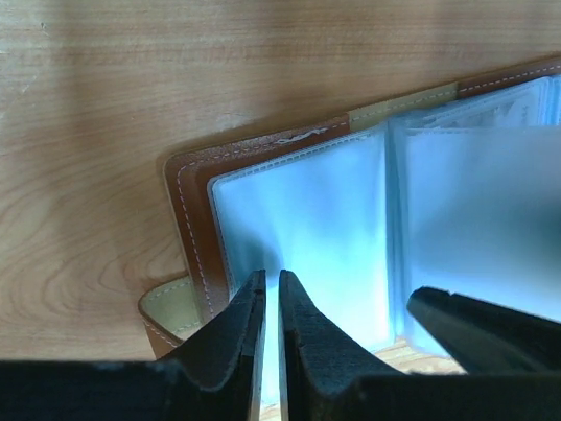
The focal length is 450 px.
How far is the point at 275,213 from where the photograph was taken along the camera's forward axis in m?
0.142

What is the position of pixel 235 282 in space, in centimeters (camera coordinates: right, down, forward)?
(-1.5, 2.4, 14.7)

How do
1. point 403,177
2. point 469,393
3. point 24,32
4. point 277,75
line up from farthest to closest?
point 403,177 → point 277,75 → point 24,32 → point 469,393

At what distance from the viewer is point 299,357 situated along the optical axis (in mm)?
78

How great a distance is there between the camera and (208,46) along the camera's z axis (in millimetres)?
120

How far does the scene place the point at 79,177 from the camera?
12.0cm

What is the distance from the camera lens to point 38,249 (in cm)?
12.3

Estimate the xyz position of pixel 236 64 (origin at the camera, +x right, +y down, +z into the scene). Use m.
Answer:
(-0.012, -0.040, 0.124)

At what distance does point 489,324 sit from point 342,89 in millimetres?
79

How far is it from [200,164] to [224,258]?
31 mm

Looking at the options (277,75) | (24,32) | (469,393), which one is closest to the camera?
(469,393)

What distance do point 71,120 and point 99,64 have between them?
16 mm

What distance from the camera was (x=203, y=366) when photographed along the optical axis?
72 millimetres

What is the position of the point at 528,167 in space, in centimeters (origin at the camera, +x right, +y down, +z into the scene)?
(8.0, -1.4, 14.6)

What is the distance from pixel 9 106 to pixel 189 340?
71 mm

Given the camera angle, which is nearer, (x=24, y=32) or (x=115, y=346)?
(x=24, y=32)

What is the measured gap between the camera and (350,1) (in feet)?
0.426

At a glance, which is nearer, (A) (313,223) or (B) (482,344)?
(B) (482,344)

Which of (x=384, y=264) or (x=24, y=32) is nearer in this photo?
(x=24, y=32)

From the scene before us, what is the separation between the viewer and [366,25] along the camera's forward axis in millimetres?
135

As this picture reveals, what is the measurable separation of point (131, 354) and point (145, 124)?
0.077m

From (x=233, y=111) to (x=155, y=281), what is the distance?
0.058 m

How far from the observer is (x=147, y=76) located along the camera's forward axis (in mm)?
116
